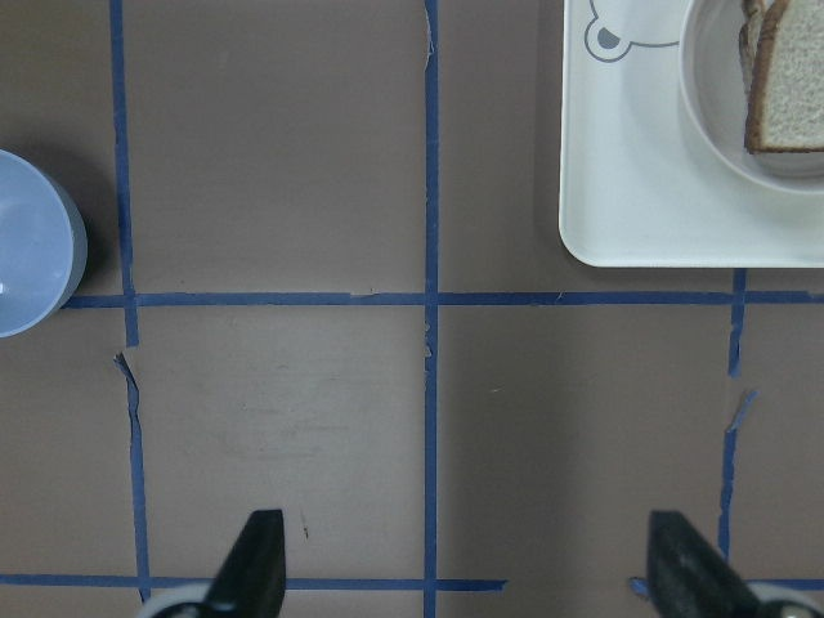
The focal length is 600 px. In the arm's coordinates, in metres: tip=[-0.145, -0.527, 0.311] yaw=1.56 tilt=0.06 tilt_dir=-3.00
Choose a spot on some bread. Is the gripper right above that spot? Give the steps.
Bread: pixel (786, 110)
Spot straight below the gripper: (437, 360)
Error right in the picture ≈ 0.248 m
Error up in the picture ≈ 0.180 m
Picture right, in the arm's axes = (cos(yaw), sin(yaw)) = (cos(1.56), sin(1.56)) = (0.011, 1.000)
Picture up, in the arm's axes = (-sin(yaw), cos(yaw)) = (-1.000, 0.011)
Move = error right × picture right + error up × picture up = 0.248 × (0.011, 1.000) + 0.180 × (-1.000, 0.011) = (-0.177, 0.250) m
Target = tip + move = (-0.145, -0.527) + (-0.177, 0.250) = (-0.322, -0.277) m
Length of the move = √((-0.177)² + 0.250²) = 0.306 m
Lined up (within 0.02 m)? 0.306 ≥ 0.02, so no
